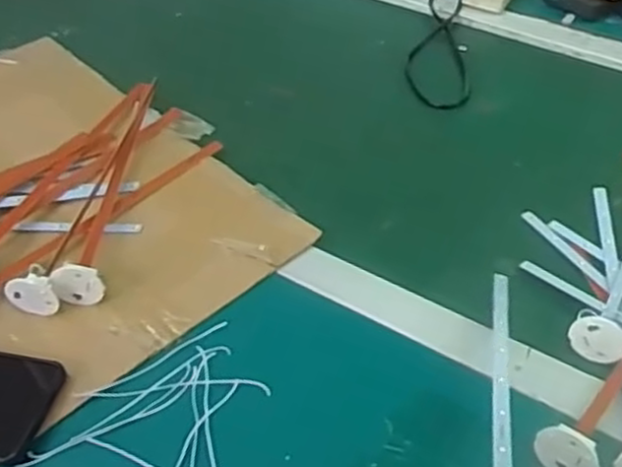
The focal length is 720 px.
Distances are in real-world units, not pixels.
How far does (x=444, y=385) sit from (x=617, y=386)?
0.376 ft

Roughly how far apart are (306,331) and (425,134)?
0.277m

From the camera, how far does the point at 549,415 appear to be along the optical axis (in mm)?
473

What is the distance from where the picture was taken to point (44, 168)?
2.166ft

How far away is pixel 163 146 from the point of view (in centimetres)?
70.2

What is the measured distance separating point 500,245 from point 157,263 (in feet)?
0.928

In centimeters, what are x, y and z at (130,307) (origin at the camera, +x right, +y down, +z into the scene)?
(-13.8, 5.7, 55.5)

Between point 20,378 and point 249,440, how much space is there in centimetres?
17.8

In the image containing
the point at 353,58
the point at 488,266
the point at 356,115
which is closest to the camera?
the point at 488,266

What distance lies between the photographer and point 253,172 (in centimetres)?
68.0

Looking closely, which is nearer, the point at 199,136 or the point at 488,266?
the point at 488,266

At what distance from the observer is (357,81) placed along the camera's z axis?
0.786 metres

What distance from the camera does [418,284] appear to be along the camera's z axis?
1.947ft

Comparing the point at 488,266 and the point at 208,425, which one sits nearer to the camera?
the point at 208,425

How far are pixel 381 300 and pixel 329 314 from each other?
0.040 meters

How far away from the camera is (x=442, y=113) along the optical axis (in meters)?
0.743

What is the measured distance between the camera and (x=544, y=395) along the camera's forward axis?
1.593 feet

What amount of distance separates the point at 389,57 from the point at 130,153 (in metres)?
0.310

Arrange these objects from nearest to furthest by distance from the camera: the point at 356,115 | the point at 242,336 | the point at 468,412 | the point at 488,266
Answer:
the point at 468,412
the point at 242,336
the point at 488,266
the point at 356,115

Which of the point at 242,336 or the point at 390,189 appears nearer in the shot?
the point at 242,336

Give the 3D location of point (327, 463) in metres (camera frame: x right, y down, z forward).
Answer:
(0.011, 0.149, 0.461)

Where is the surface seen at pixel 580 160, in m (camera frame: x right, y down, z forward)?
(0.251, -0.068, 0.676)

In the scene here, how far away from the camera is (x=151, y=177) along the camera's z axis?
2.195 ft
